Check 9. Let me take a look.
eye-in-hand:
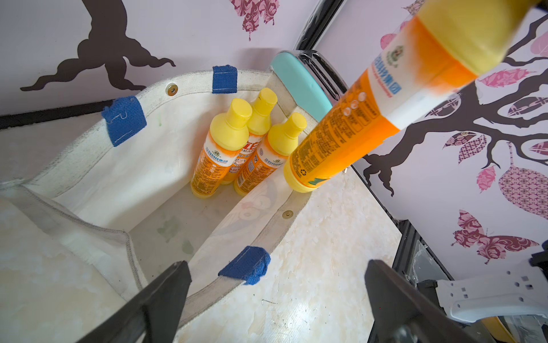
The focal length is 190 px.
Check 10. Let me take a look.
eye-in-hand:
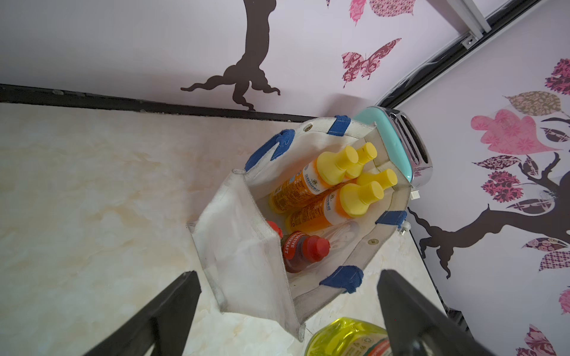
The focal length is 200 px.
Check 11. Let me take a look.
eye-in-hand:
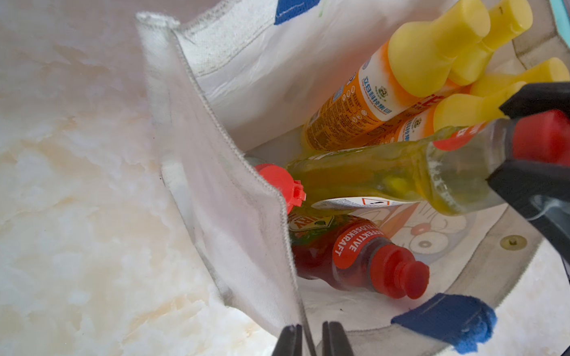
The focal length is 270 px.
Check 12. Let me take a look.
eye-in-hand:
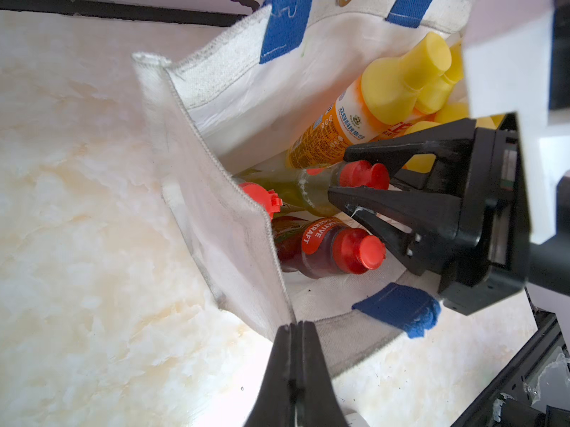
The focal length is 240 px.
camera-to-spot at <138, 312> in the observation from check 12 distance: 27.7 cm.
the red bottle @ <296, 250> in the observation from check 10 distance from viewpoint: 26.8 cm.
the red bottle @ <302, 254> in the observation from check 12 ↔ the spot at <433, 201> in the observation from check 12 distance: 10.2 cm.
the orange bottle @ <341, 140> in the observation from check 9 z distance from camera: 16.6 cm.
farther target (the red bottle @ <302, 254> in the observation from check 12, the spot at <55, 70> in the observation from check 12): The spot at <55, 70> in the observation from check 12.
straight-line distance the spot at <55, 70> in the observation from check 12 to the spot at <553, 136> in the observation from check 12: 43.0 cm.
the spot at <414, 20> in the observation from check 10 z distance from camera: 51.5 cm.
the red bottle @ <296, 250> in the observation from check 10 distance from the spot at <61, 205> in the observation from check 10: 34.4 cm.
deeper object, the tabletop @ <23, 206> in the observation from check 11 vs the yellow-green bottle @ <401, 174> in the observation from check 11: The tabletop.
